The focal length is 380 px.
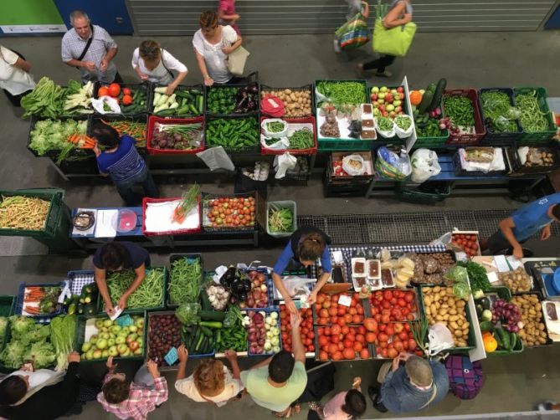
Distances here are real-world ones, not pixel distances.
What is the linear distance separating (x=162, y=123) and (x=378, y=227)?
4145mm

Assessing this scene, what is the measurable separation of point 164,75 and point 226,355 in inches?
180

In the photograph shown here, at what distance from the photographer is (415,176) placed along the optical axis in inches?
253

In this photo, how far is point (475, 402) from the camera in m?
5.71

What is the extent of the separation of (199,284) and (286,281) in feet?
3.87

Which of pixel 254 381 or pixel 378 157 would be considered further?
pixel 378 157

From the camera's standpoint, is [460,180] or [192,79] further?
[192,79]

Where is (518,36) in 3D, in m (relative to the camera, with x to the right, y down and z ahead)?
(5.47, -3.98, 8.79)

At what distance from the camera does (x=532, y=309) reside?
5.15 meters

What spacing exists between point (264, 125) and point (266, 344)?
11.1 feet

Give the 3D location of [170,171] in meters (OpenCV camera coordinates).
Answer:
(-1.98, -0.69, 6.90)

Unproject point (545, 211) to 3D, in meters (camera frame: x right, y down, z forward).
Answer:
(3.47, 0.02, 5.01)

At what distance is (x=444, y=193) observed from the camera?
22.2 feet

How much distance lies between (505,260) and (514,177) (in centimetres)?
197

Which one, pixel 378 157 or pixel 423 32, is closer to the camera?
pixel 378 157

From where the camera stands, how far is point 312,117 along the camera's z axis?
6398 millimetres

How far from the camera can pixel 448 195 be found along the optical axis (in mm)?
6871

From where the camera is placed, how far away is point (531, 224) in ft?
17.1

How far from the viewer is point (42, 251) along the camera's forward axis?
6508 millimetres

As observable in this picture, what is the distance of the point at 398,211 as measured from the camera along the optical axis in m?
7.00

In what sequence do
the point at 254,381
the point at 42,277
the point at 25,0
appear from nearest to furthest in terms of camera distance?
the point at 254,381 → the point at 42,277 → the point at 25,0

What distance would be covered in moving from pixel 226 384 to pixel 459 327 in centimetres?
304

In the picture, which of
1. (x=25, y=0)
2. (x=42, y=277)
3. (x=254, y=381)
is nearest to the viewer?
(x=254, y=381)
